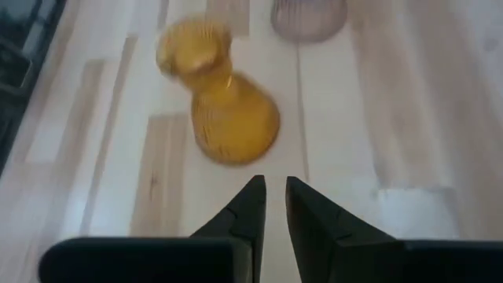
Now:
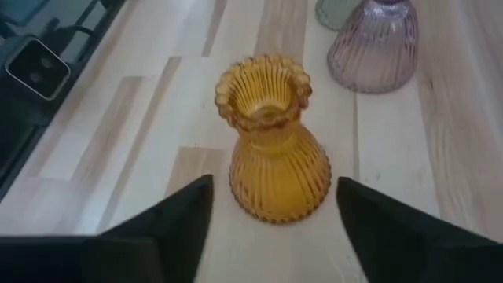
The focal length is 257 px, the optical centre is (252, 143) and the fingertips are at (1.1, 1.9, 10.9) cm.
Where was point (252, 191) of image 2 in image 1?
[211, 138]
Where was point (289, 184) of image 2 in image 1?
[241, 128]
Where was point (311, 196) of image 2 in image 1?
[262, 139]
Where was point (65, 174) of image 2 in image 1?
[49, 157]
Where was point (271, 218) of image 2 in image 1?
[232, 160]
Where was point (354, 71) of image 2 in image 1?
[295, 25]
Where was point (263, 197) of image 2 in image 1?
[221, 142]
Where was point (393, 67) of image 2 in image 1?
[328, 15]
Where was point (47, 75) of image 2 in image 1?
[10, 69]
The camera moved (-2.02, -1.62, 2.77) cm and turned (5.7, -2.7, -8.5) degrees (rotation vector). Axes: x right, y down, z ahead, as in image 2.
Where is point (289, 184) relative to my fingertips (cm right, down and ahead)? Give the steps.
Same point in image 1: (241, 128)
Lens distortion: small
With the camera's turn undone = (241, 128) rotated by (-5.7, 2.7, 8.5) degrees = (254, 153)
Parallax in x = 254 - 289 = -35 px
Pixels from centre = 254 - 252 = 2 px
Depth = (focal length × move right - pixels from centre × move ahead) / parallax = (257 × (-2.02) - 2 × 2.77) / (-35) = (-519.14 - 5.54) / (-35) = -524.68 / (-35) = 15.0 cm
Right of the camera = (x - centre x) × depth / focal length = (289 - 252) × 15.0 / 257 = 2.2 cm
Down from the camera = (y - centre y) × depth / focal length = (184 - 143) × 15.0 / 257 = 2.4 cm
Offset = (right, down, depth) - fingertips = (2.2, 2.4, 15.0) - (1.1, 1.9, 10.9) = (1.1, 0.5, 4.1) cm
Between the fingers? no
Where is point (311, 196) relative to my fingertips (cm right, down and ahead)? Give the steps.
Same point in image 1: (262, 139)
Lens distortion: small
With the camera's turn undone = (262, 139) rotated by (-5.7, 2.7, 8.5) degrees = (273, 167)
Parallax in x = 273 - 311 = -38 px
Pixels from centre = 273 - 252 = 21 px
Depth = (focal length × move right - pixels from centre × move ahead) / parallax = (257 × (-2.02) - 21 × 2.77) / (-38) = (-519.14 - 58.17) / (-38) = -577.31 / (-38) = 15.2 cm
Right of the camera = (x - centre x) × depth / focal length = (311 - 252) × 15.2 / 257 = 3.5 cm
Down from the camera = (y - centre y) × depth / focal length = (196 - 143) × 15.2 / 257 = 3.1 cm
Offset = (right, down, depth) - fingertips = (3.5, 3.1, 15.2) - (1.1, 1.9, 10.9) = (2.4, 1.2, 4.3) cm
Between the fingers? no
